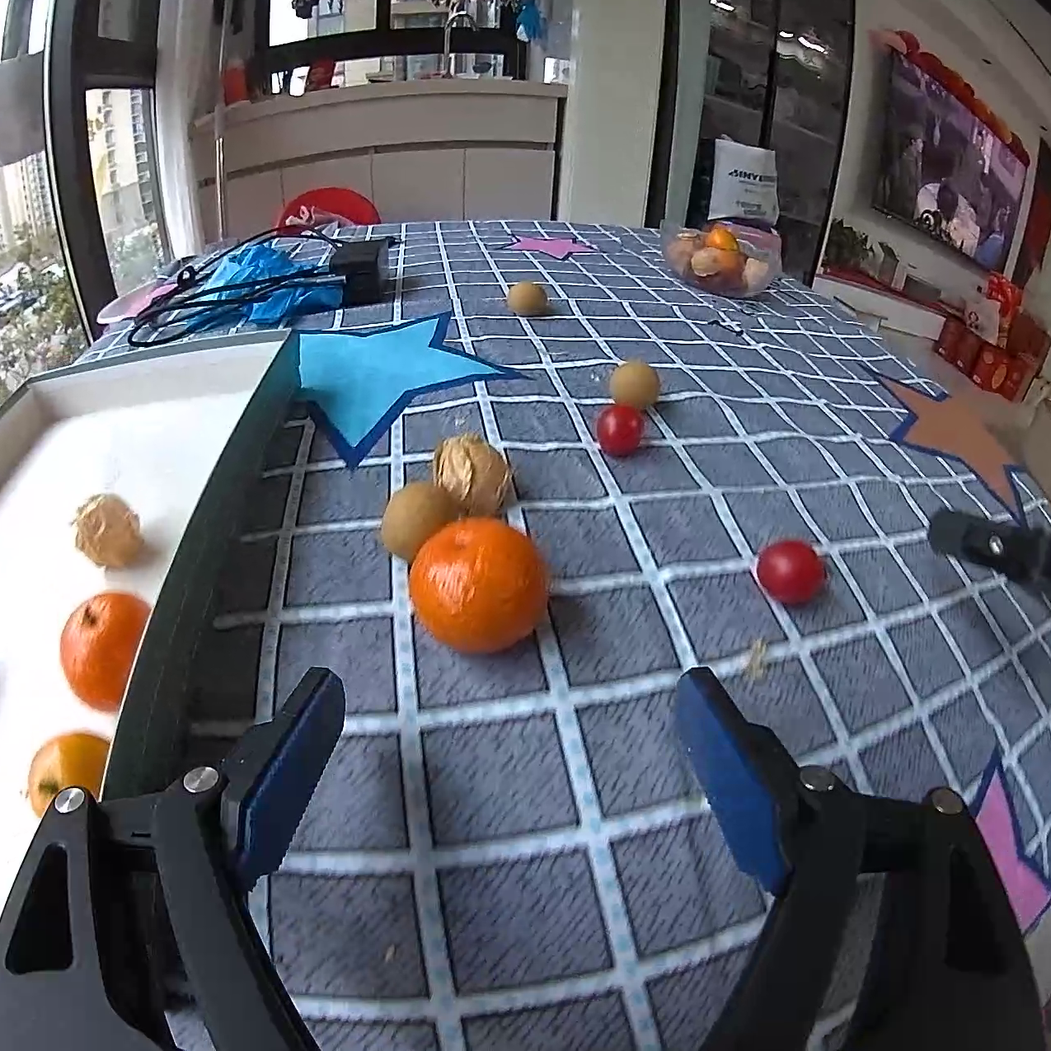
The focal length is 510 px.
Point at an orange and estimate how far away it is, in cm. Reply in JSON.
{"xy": [477, 586], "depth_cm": 12.8}
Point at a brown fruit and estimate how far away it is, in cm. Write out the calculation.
Pixel: (415, 518)
Edge pixels: (383, 545), (443, 490)
Size in pixels = sqrt((443 - 383)^2 + (545 - 490)^2) = 81 px
Actual size ≈ 2.6 cm
Depth = focal length * actual size / size in pixels = 510 * 2.6 / 81 = 16.4 cm
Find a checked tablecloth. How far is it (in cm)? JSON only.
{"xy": [521, 804], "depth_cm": 11.6}
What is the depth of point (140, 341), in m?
0.310
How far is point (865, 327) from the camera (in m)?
0.393
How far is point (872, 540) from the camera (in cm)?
18.8
